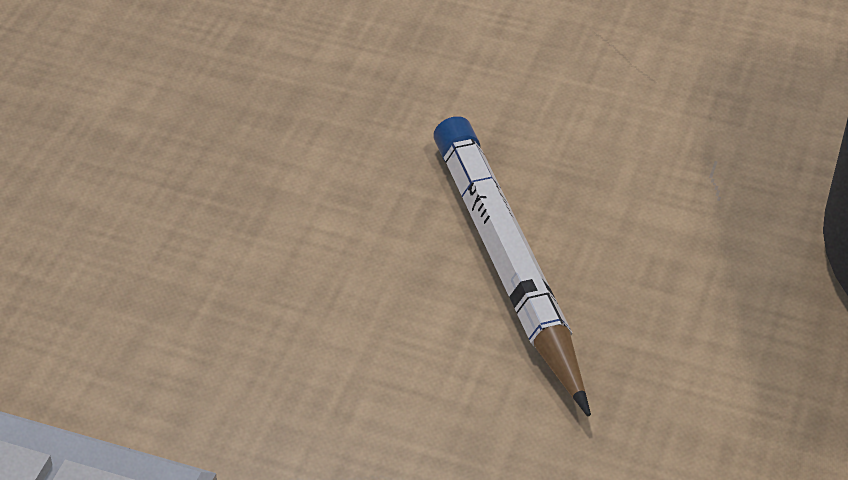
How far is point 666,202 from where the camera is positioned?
392 mm

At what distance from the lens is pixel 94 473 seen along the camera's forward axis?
316mm

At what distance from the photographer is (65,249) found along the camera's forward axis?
37.9 centimetres

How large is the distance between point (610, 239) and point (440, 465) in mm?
73

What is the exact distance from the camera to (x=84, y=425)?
34.5 centimetres

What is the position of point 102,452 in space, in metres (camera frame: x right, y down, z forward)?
(-0.060, 0.040, 0.323)

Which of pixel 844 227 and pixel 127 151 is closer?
pixel 844 227

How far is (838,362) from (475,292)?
0.077m

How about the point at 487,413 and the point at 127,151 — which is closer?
the point at 487,413

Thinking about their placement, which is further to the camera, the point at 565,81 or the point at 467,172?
the point at 565,81

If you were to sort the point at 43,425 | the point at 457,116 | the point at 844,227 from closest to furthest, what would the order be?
1. the point at 43,425
2. the point at 844,227
3. the point at 457,116

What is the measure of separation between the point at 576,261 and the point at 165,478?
0.108 meters

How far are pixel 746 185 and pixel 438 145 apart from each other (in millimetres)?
71

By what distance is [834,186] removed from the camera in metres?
0.370

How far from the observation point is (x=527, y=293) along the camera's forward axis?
0.360m

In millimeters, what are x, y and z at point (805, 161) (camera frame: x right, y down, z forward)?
(88, -18, 402)

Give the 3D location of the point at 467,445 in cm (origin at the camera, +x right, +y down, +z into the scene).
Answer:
(0.9, 4.1, 34.3)

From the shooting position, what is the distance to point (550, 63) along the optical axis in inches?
16.76

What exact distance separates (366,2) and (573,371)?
135 millimetres

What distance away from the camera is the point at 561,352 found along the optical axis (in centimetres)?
35.0

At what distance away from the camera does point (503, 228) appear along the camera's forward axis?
1.225ft

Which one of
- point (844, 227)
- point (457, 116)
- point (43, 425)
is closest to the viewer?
point (43, 425)
